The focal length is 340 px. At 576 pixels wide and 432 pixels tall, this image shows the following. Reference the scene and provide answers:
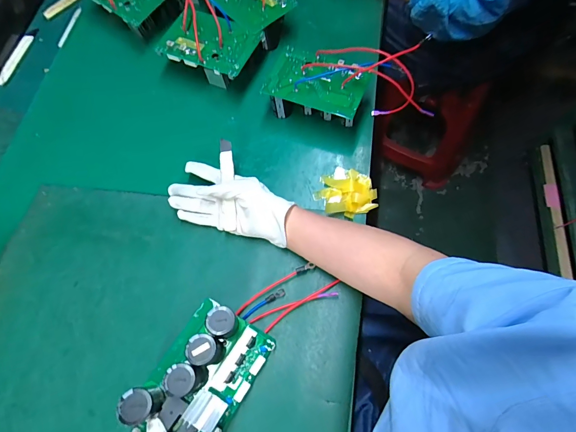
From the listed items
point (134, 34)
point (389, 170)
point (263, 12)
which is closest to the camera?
point (263, 12)

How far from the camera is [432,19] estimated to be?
2.180 feet

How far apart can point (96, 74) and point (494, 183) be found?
4.217 ft

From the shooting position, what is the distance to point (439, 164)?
1208 millimetres

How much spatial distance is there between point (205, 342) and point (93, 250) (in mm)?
251

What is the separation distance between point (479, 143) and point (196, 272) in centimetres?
128.4

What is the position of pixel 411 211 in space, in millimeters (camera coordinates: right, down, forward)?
(466, -16, 1237)

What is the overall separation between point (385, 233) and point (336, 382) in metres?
0.201

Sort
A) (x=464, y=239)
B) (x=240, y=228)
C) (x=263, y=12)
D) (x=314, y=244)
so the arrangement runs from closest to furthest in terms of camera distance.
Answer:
1. (x=314, y=244)
2. (x=240, y=228)
3. (x=263, y=12)
4. (x=464, y=239)

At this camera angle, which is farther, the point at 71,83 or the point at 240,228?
the point at 71,83

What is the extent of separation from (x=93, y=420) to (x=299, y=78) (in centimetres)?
55.2

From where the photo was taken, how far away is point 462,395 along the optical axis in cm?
25.0

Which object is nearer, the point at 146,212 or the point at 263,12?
the point at 146,212

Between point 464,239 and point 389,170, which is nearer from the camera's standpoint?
point 464,239

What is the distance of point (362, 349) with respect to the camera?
55.2 centimetres

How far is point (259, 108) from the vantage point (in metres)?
0.600

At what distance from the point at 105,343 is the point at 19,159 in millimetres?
349

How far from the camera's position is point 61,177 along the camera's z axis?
0.591 meters

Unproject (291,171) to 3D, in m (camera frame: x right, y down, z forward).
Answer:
(0.007, -0.071, 0.548)

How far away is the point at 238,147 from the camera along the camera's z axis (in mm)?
580

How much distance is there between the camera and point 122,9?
2.119 feet

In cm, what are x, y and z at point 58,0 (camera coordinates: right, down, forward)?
(-46.4, -44.0, 74.4)

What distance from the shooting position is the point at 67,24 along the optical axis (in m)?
0.714
